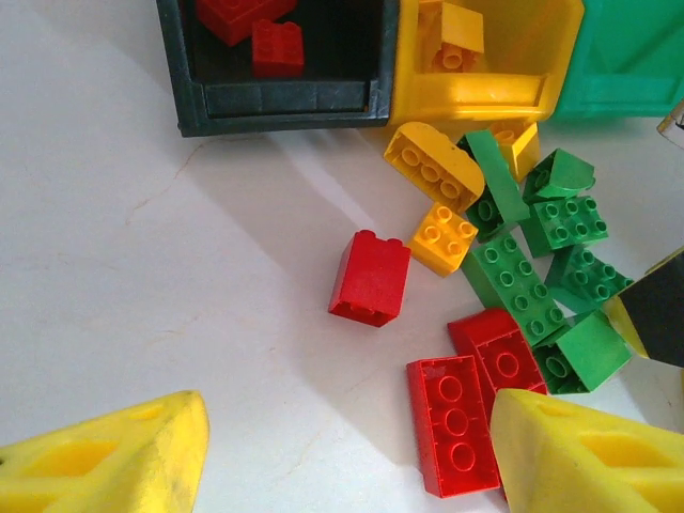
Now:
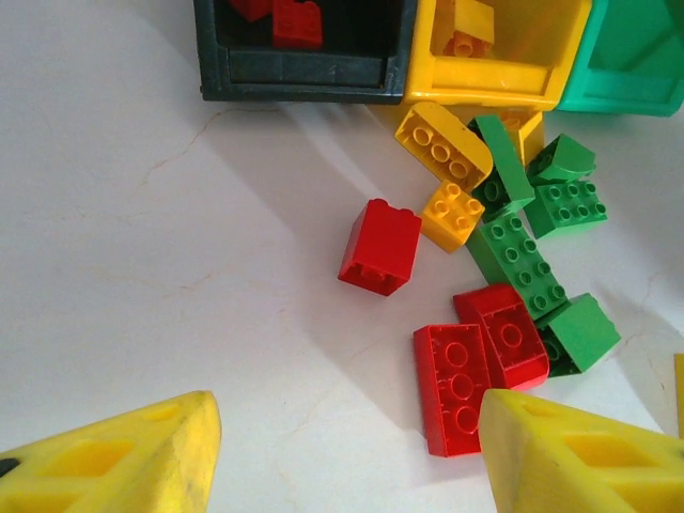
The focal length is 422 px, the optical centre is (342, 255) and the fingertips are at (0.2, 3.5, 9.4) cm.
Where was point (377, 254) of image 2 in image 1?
[365, 290]
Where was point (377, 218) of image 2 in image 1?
[364, 252]
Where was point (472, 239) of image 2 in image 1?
[466, 263]
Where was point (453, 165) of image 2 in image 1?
[444, 185]
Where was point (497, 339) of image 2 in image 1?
[492, 369]
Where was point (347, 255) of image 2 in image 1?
[336, 290]
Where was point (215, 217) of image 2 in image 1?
[200, 255]
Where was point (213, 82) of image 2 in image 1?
[190, 119]
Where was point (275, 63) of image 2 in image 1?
[253, 95]
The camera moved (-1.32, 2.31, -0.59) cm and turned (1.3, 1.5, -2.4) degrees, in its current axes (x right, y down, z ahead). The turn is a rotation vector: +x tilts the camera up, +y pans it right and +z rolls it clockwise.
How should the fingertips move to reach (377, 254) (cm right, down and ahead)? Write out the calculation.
Match in image 1: (365, 290)
Lens distortion: small
Corrected for the turn = (365, 290) rotated by (-1.3, -1.5, 2.4) degrees = (352, 300)
Parallax in y = 300 - 254 = 46 px
Pixels from centre = 300 - 255 = 45 px
Depth = (focal length * move down - pixels from centre * move ahead) / parallax = (422 * 2.31 - 45 * (-0.59)) / 46 = (974.82 - (-26.55)) / 46 = 1001.37 / 46 = 21.8 cm
Right of the camera = (x - centre x) * depth / focal length = (377 - 342) * 21.8 / 422 = 1.8 cm
Down from the camera = (y - centre y) * depth / focal length = (254 - 255) * 21.8 / 422 = -0.1 cm
Offset = (right, down, depth) - fingertips = (1.8, -0.1, 21.8) - (0.2, 3.5, 9.4) = (1.6, -3.6, 12.4) cm
Is that point where the fingertips would close? no
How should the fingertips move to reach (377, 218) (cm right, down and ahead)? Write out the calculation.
Match in image 1: (364, 252)
Lens distortion: small
Corrected for the turn = (364, 252) rotated by (-1.3, -1.5, 2.4) degrees = (353, 262)
Parallax in y = 262 - 218 = 44 px
Pixels from centre = 262 - 255 = 7 px
Depth = (focal length * move down - pixels from centre * move ahead) / parallax = (422 * 2.31 - 7 * (-0.59)) / 44 = (974.82 - (-4.13)) / 44 = 978.95 / 44 = 22.2 cm
Right of the camera = (x - centre x) * depth / focal length = (377 - 342) * 22.2 / 422 = 1.8 cm
Down from the camera = (y - centre y) * depth / focal length = (218 - 255) * 22.2 / 422 = -1.9 cm
Offset = (right, down, depth) - fingertips = (1.8, -1.9, 22.2) - (0.2, 3.5, 9.4) = (1.6, -5.4, 12.8) cm
Is that point where the fingertips would close? no
